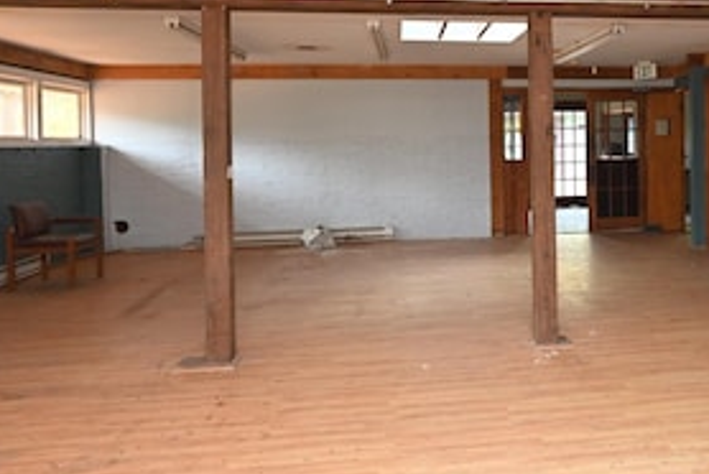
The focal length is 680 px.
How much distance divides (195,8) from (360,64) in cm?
465

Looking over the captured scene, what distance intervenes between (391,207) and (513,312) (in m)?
4.03

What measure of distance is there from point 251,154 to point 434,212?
2460 mm

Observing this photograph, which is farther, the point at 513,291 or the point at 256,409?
the point at 513,291

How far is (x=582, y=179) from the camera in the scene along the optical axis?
987 centimetres

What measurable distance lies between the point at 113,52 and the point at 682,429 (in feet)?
22.5

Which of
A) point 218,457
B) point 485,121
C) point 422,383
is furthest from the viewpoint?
point 485,121

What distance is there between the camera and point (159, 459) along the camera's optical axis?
333 cm

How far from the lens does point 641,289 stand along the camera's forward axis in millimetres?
5790

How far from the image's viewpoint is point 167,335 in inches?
209

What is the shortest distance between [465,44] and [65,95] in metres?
4.75

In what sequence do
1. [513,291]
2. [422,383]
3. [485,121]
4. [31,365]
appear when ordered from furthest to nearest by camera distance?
[485,121] → [513,291] → [31,365] → [422,383]

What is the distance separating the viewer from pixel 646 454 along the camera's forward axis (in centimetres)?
286

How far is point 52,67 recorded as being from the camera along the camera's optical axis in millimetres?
8255

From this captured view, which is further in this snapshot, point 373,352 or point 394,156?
point 394,156

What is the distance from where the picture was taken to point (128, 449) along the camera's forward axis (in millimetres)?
3468

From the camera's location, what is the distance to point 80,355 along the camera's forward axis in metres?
4.99

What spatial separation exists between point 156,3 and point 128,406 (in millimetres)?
2310

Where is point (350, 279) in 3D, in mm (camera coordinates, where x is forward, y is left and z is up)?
(6975, -27, -384)

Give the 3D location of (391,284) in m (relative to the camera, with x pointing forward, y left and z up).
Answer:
(6.63, -0.40, -0.42)

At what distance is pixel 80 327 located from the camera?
18.7ft

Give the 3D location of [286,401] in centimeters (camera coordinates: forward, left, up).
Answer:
(390, 30, -84)

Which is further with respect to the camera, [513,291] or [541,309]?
[513,291]
